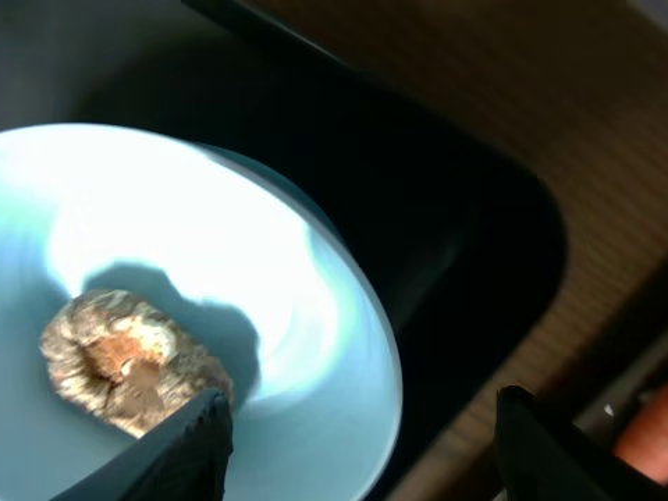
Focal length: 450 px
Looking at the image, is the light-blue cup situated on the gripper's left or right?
To line up with the light-blue cup, the gripper must shift left.
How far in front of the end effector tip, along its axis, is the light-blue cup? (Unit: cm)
In the pointing direction, the distance still to close between the jaws and the light-blue cup is 4.7 cm.
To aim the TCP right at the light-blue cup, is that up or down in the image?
To point right at the light-blue cup, the image-frame shift for the gripper is up.
